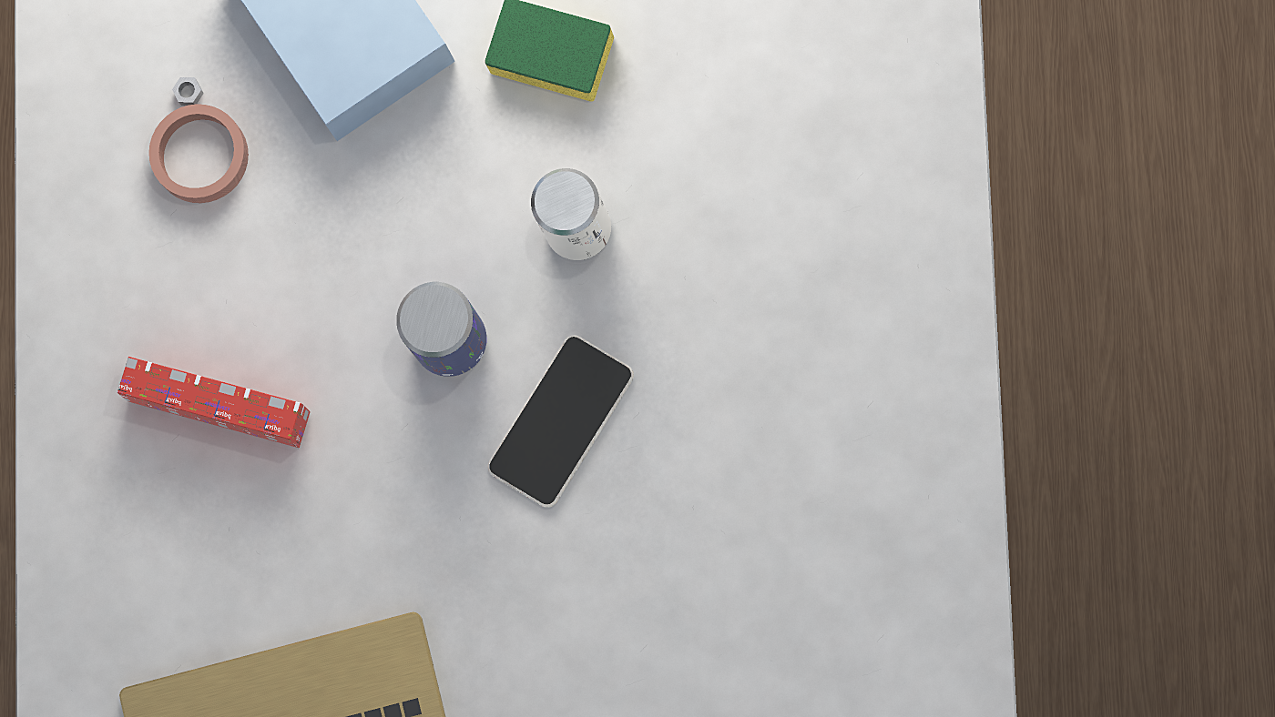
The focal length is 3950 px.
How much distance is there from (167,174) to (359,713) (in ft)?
1.899

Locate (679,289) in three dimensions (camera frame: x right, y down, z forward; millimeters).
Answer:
(42, -67, 3874)

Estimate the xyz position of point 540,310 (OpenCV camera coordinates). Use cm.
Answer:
(-9.5, -4.7, 388.3)

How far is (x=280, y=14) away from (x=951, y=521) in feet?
2.716

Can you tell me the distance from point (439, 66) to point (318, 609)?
55.2cm

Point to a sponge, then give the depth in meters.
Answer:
(549,49), 3.891 meters

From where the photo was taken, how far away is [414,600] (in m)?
3.841

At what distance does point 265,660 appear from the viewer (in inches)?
150.88

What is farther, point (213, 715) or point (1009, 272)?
point (1009, 272)

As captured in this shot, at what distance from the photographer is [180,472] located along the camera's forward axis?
3.887m

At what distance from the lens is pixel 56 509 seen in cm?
389.2

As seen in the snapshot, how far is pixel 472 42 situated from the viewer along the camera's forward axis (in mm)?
3941

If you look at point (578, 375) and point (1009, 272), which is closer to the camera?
point (578, 375)

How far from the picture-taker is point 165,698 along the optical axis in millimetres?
3835

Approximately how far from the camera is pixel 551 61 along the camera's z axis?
3889 millimetres

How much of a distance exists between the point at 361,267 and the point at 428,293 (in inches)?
5.81

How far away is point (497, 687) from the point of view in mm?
3818
